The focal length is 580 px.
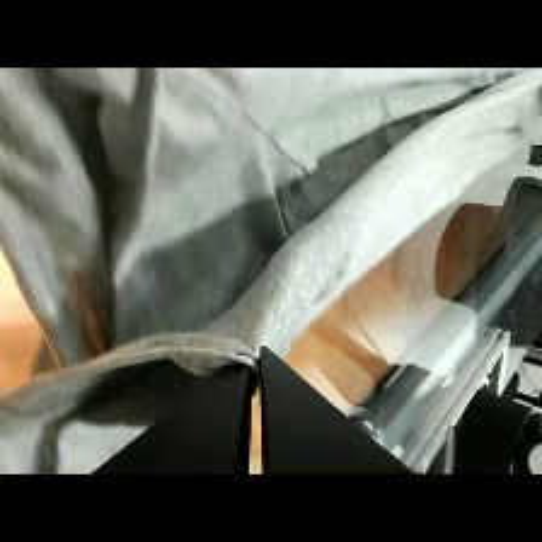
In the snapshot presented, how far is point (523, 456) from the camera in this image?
2.369 ft

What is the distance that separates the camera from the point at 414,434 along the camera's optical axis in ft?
2.141

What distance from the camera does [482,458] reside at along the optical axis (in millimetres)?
745

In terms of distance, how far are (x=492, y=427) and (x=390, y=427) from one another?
22.8cm

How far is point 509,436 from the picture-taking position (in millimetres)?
726

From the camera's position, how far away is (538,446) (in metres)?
0.719

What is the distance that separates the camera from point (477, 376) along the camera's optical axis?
0.779 m

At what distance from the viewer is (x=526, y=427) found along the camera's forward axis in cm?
72.9

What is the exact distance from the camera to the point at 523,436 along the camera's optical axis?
2.384ft

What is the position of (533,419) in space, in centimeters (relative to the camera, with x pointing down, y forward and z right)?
(17.7, 73.8, 35.7)

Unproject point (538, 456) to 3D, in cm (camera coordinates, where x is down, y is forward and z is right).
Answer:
(21.7, 71.6, 35.2)

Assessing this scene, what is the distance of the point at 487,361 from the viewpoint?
80.5 cm

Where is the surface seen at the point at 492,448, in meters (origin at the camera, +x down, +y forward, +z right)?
(0.213, 0.735, 0.303)

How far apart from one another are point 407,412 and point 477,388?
8.54 inches
